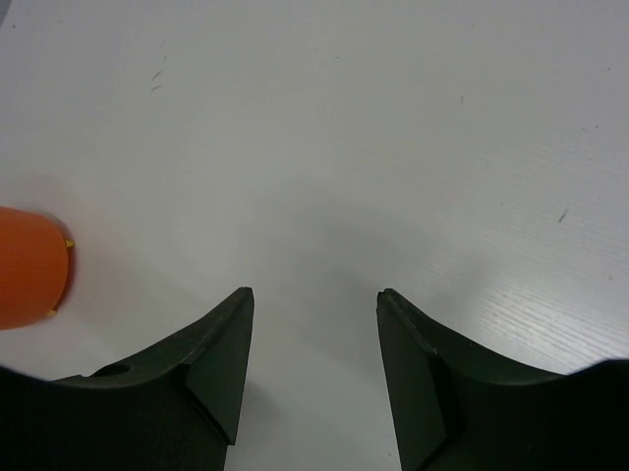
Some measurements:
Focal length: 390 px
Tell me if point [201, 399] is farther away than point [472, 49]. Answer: no
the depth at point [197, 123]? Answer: 445 mm
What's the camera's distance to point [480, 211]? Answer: 327 mm
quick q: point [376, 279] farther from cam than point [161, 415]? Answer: yes
